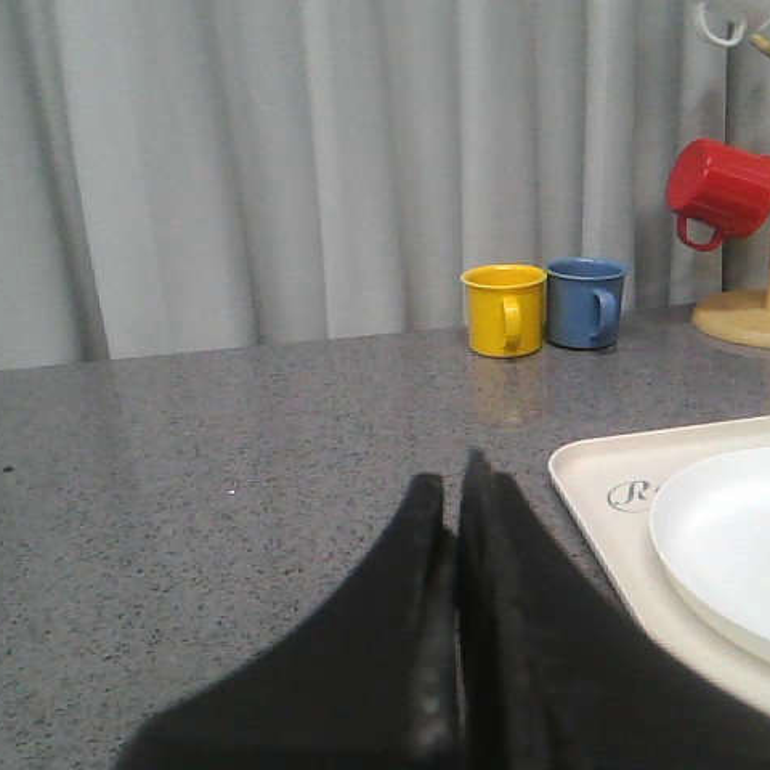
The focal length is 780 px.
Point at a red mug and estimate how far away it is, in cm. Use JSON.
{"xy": [724, 185], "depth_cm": 65.9}
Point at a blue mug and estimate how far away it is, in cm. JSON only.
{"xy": [584, 284], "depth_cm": 67.8}
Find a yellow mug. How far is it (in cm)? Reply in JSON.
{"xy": [502, 292], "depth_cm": 66.5}
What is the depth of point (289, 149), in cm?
71.3
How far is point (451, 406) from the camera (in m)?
0.60
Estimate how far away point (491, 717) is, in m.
0.08
